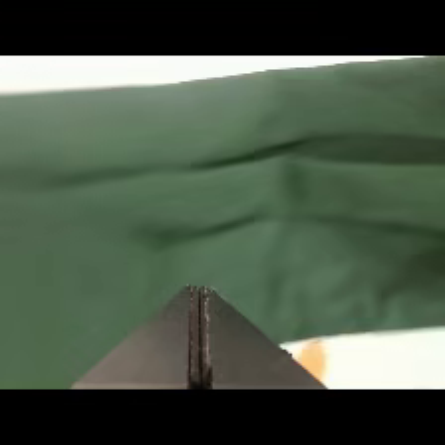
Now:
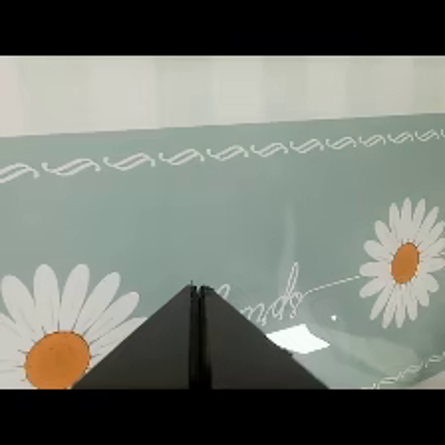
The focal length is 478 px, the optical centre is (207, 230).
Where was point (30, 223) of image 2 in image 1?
out of view
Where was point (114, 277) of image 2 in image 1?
out of view
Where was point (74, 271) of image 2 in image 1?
out of view
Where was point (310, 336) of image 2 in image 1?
out of view
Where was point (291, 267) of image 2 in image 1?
out of view
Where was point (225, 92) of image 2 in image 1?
out of view
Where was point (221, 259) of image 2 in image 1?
out of view
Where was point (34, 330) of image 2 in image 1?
out of view
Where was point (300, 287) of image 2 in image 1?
out of view
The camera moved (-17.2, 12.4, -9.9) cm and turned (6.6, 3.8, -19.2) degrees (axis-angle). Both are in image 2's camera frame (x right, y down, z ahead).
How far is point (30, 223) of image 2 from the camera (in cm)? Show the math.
Same point in image 1: out of view, so can't triangulate
Depth: about 25.7 cm
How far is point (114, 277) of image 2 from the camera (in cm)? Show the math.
Same point in image 1: out of view, so can't triangulate
Depth: about 28.7 cm
